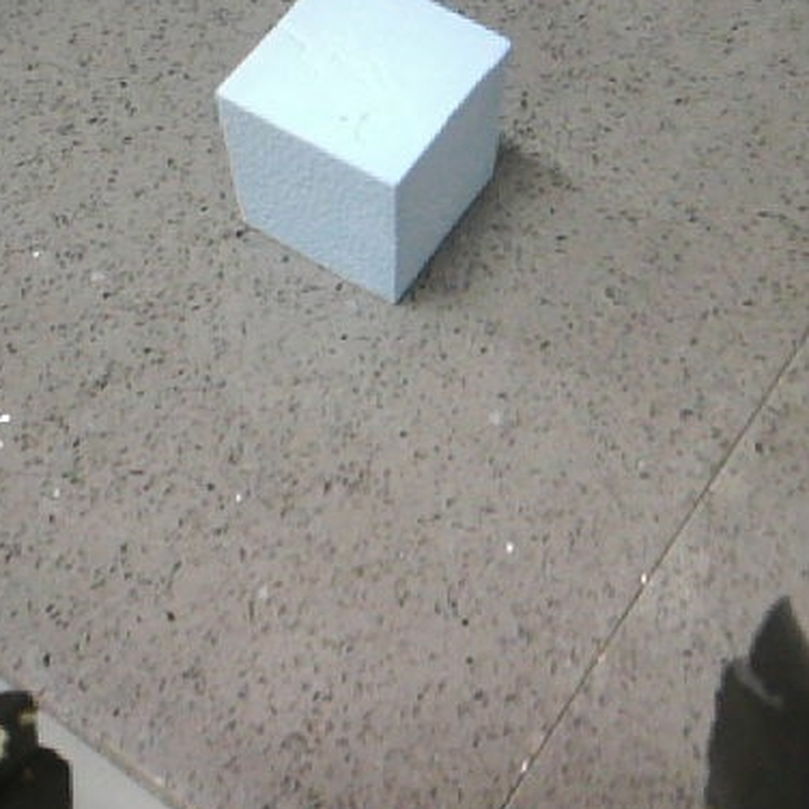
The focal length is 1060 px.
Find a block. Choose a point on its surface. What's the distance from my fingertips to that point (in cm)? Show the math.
Where the fingertips would meet: at (386, 760), depth ~ 11.7 cm
Block: at (358, 112), depth ~ 28.5 cm
Ahead = object depth - fingertip depth = 28.5 - 11.7 = 16.8 cm
Right of the fingertips ~ -0.3 cm
Down from the fingertips ~ -12.8 cm
Total distance = sqrt(ahead**2 + right**2 + down**2) = sqrt(16.8**2 + (-0.3)**2 + (-12.8)**2) = 21.1 cm
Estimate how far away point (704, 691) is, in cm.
28.5
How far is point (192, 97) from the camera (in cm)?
36.4
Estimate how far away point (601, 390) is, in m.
0.320
